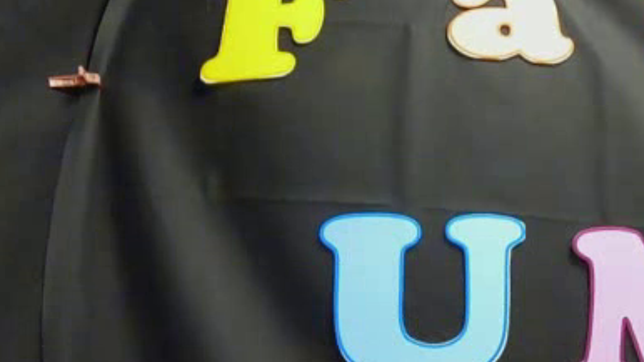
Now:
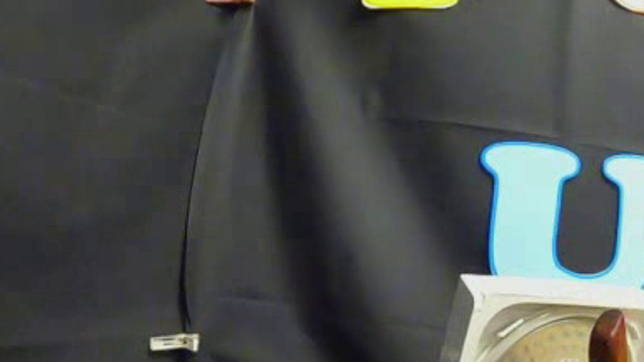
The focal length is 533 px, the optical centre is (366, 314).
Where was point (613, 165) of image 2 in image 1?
[456, 227]
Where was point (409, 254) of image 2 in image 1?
[256, 337]
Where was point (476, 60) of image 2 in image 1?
[312, 131]
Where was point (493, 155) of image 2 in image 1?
[331, 230]
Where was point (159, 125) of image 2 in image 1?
[5, 221]
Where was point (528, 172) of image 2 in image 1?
[368, 244]
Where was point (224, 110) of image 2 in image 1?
[71, 199]
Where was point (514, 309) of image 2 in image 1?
out of view
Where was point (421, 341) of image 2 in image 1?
out of view
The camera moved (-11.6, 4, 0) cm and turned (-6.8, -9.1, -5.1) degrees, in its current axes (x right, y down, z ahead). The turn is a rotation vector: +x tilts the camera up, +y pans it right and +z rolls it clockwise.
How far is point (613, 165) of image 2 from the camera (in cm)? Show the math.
Same point in image 1: (456, 227)
Lens distortion: too large to triangulate
Depth by eye: about 79.6 cm
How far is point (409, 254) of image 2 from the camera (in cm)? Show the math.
Same point in image 1: (256, 337)
Lens distortion: too large to triangulate
Depth by eye: about 90.1 cm
